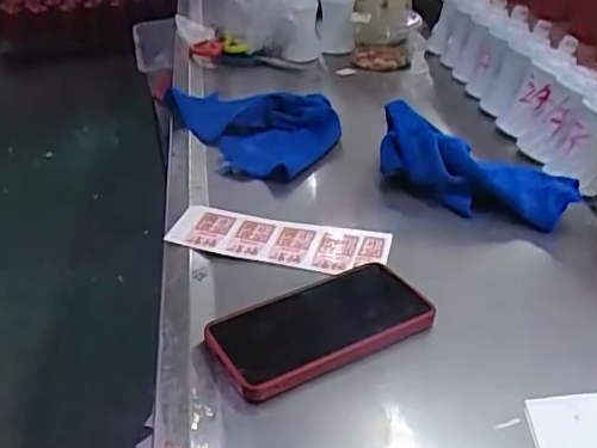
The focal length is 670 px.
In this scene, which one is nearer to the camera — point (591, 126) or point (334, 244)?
point (334, 244)

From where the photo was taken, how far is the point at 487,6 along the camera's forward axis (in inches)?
40.87

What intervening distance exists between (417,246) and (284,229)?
15.2 cm

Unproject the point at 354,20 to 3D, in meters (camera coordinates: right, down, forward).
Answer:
(0.087, -0.322, 1.073)

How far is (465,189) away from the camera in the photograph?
69.8 centimetres

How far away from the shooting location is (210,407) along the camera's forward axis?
0.454 metres

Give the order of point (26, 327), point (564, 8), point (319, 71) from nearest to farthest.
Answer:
point (564, 8) → point (319, 71) → point (26, 327)

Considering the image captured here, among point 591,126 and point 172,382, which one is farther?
point 591,126

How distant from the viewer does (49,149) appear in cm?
223.3

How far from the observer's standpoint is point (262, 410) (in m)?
0.461

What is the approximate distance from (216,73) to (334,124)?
0.350m

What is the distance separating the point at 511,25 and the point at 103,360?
1.255 m

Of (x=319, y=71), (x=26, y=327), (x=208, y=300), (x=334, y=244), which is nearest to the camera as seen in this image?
(x=208, y=300)

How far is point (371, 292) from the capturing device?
21.48 inches

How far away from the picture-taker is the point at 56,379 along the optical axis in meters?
1.620

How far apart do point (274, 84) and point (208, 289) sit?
610 mm

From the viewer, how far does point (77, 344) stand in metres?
1.703

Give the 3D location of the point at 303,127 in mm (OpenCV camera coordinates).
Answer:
(6, -122, 850)

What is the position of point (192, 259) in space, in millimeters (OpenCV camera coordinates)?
(-95, 32, 598)

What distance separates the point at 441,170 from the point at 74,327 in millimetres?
1289

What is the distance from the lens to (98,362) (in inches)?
66.14

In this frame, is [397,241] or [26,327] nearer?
[397,241]

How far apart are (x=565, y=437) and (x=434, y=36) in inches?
34.11
